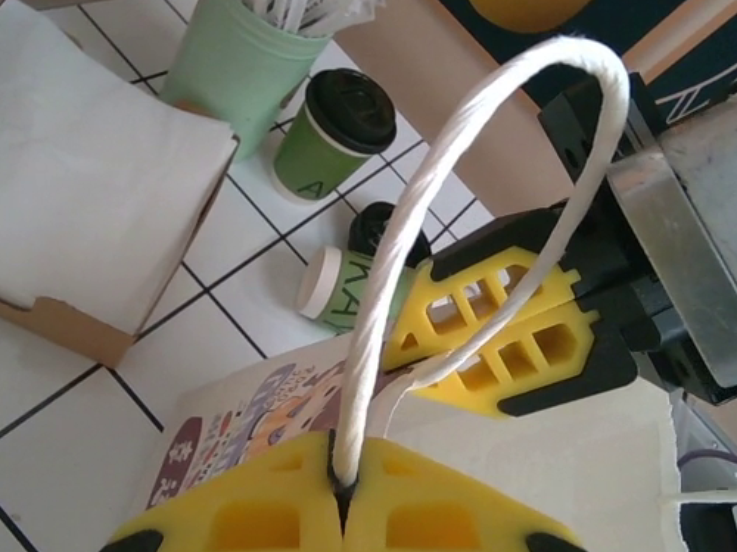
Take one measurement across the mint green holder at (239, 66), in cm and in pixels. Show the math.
Actual size ≈ 9.6 cm
Opposite edges: (185, 34), (285, 101)
Apparent size = sqrt((285 - 185)^2 + (101 - 34)^2) = 120 px
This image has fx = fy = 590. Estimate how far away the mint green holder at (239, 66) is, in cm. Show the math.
Depth = focal length * actual size / apparent size = 590 * 9.6 / 120 = 47.2 cm
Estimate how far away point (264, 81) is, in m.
0.467
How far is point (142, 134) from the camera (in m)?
0.453
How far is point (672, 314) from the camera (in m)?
0.147
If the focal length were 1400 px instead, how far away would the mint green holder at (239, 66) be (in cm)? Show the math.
Depth = focal length * actual size / apparent size = 1400 * 9.6 / 120 = 112.0 cm
